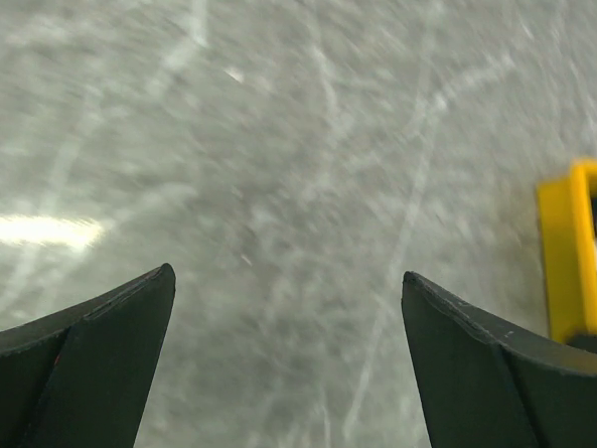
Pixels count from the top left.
1. Estimate depth: the spot at pixel [229, 18]. [metres]
0.346
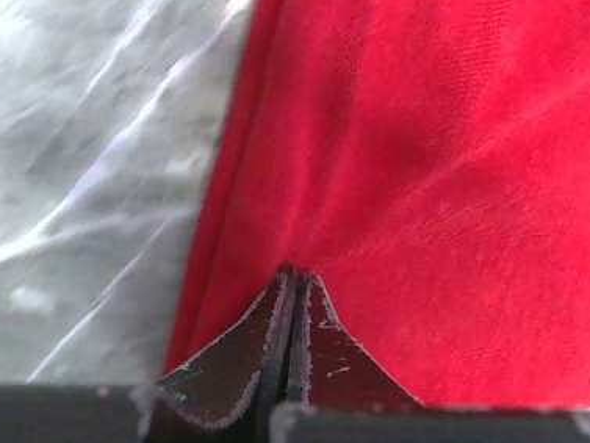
2. Estimate depth: the spot at pixel [227, 19]. [metres]
0.125
